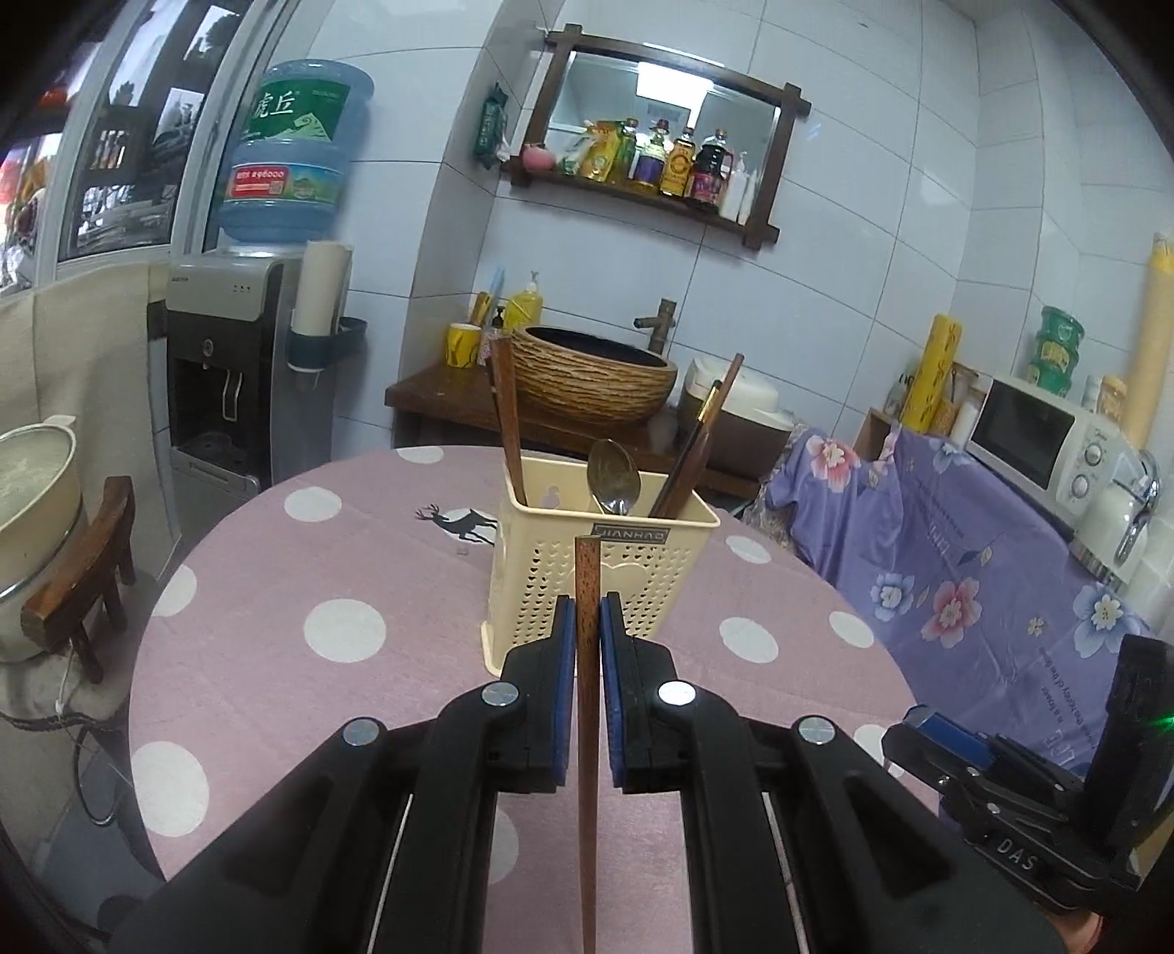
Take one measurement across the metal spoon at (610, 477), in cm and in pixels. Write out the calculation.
Physical span: about 3.8 cm
Opposite edges: (588, 484), (638, 470)
Span in pixels = sqrt((638 - 588)^2 + (484 - 470)^2) = 52 px
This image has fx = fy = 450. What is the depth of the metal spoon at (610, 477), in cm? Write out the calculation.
Depth = focal length * physical span / span in pixels = 450 * 3.8 / 52 = 32.9 cm
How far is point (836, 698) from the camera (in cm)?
37.1
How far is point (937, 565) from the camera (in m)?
0.786
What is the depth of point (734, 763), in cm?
5.6
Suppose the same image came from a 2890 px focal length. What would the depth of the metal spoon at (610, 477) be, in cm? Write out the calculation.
Depth = focal length * physical span / span in pixels = 2890 * 3.8 / 52 = 211.2 cm
